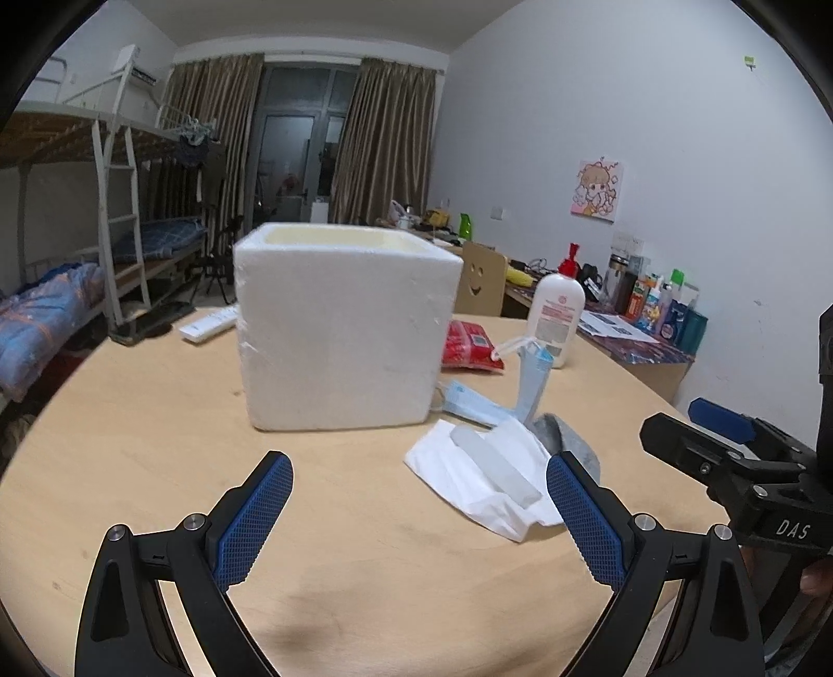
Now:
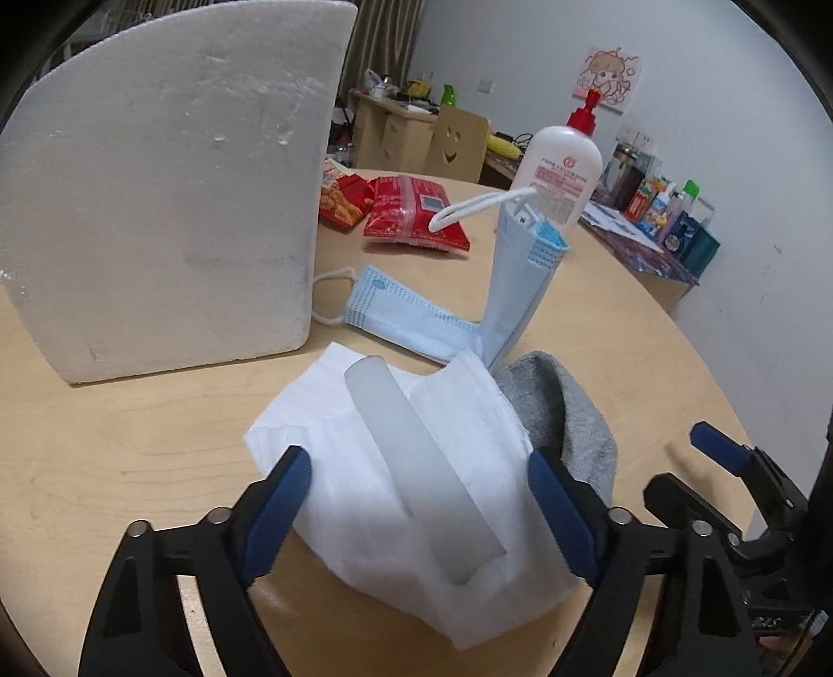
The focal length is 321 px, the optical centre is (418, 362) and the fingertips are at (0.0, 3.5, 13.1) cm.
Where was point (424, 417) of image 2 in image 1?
[494, 446]
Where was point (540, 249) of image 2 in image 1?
[541, 363]
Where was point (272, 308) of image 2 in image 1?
[414, 397]
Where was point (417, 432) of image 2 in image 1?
[491, 452]
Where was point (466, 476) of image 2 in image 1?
[517, 467]
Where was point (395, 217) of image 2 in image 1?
[459, 351]
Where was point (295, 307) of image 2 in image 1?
[427, 398]
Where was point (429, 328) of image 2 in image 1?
[490, 411]
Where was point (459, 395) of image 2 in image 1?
[509, 435]
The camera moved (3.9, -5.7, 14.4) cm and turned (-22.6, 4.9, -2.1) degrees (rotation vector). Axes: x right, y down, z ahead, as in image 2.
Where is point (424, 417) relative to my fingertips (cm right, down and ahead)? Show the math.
In image 1: (494, 446)
Lens distortion: too large to triangulate
Depth by eye ≈ 13.8 cm
Right of the camera = (x - centre x) × depth / focal length = (424 - 418) × 13.8 / 321 = 0.3 cm
Down from the camera = (y - centre y) × depth / focal length = (417 - 362) × 13.8 / 321 = 2.4 cm
Offset = (right, down, depth) - fingertips = (0.3, 2.4, 13.8) - (0.0, 3.5, 13.1) = (0.3, -1.1, 0.7) cm
Between the fingers? maybe
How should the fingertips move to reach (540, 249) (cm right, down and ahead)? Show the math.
In image 1: (541, 363)
Lens distortion: significant, but it mostly cancels in the depth
Corrected for the turn = (541, 363) rotated by (22.6, -4.9, 2.1) degrees = (521, 236)
Parallax in x = 521 - 540 = -19 px
Pixels from centre = 521 - 418 = 103 px
Depth = (focal length × move right - pixels from centre × move ahead) / parallax = (321 × 3.9 - 103 × 14.4) / (-19) = (1251.9 - 1483.2) / (-19) = -231.3 / (-19) = 12.2 cm
Right of the camera ≈ 5.0 cm
Down from the camera ≈ -4.7 cm
Offset = (right, down, depth) - fingertips = (5.0, -4.7, 12.2) - (0.0, 3.5, 13.1) = (5.0, -8.2, -0.9) cm
Between the fingers? no
